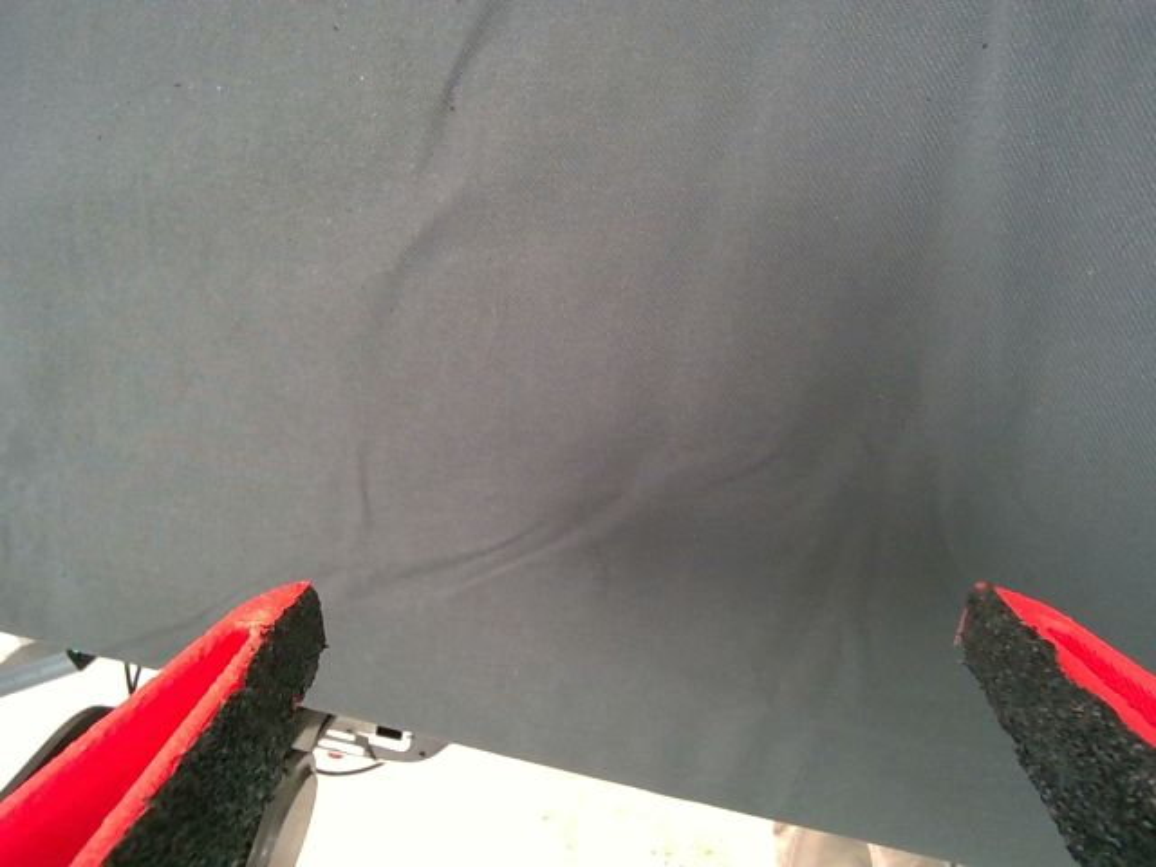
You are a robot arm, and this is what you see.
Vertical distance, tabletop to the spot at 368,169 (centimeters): 0.0
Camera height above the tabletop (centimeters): 19.0
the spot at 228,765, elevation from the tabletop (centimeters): 13.7
